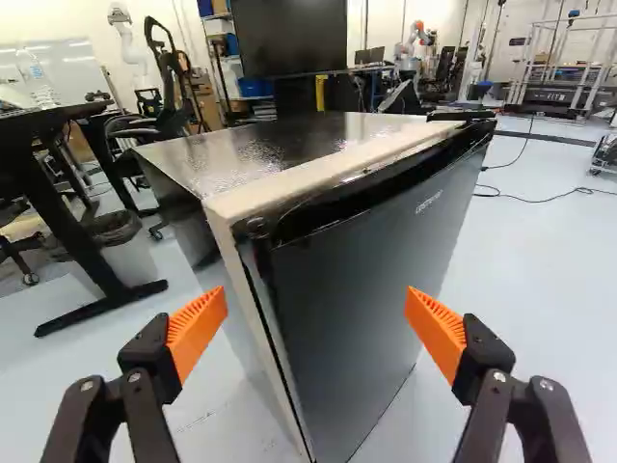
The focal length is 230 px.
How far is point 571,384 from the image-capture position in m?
0.740

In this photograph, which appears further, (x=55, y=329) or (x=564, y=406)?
(x=55, y=329)

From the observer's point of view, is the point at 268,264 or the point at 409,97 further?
the point at 409,97

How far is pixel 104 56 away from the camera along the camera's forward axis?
3.261 meters

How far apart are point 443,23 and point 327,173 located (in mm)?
10022

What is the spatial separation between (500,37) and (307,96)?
7391 mm

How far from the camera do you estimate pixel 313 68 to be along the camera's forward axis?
3.441 m

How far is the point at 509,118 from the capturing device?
174.09 inches

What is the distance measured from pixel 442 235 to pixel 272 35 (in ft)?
13.747

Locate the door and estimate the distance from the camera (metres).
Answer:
(365, 290), 0.264 metres

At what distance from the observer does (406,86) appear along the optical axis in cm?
460.7

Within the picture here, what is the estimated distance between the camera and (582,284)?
43.23 inches

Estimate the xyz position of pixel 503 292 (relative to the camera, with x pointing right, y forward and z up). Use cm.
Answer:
(87.9, 108.1, -23.9)

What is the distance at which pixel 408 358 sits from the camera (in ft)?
2.107

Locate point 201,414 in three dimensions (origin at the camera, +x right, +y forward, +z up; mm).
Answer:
(-380, 740, -558)

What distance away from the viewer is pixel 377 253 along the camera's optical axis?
0.807ft

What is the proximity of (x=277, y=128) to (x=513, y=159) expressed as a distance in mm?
3237

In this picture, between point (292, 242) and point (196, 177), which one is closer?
point (292, 242)
